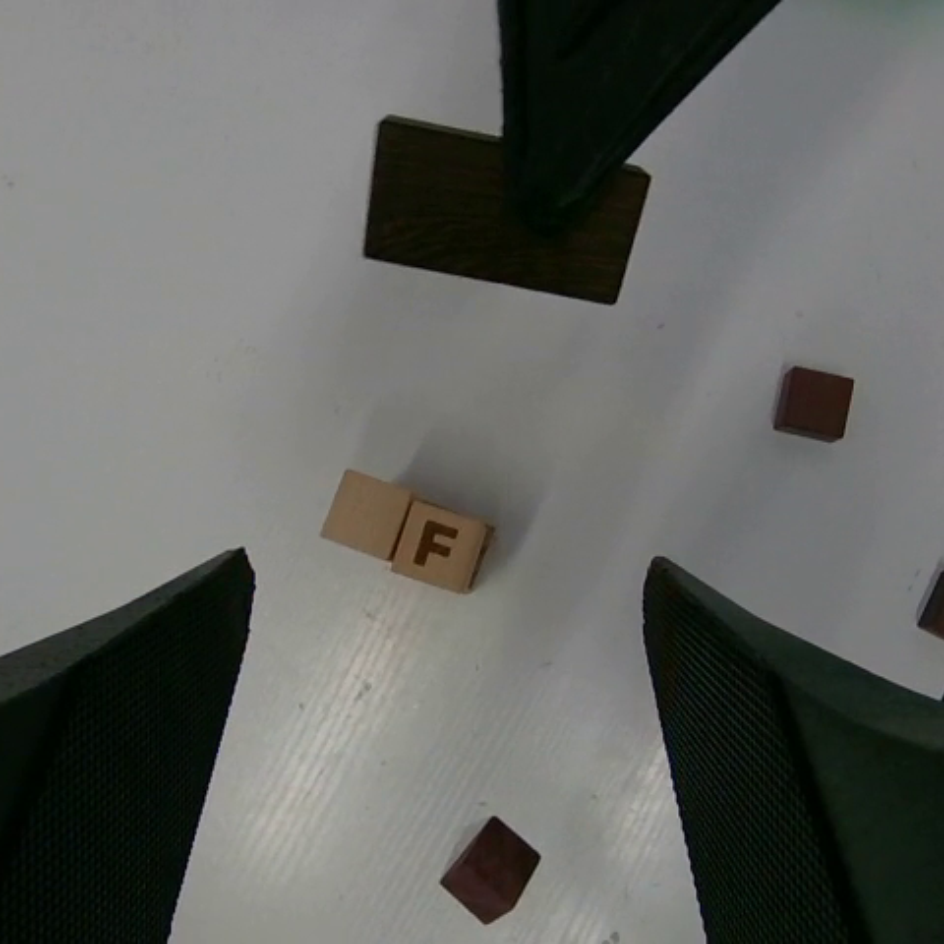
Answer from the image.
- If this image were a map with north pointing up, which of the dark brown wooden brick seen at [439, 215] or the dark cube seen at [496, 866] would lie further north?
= the dark brown wooden brick
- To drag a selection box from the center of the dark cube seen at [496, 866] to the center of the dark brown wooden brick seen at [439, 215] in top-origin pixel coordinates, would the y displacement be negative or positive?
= negative
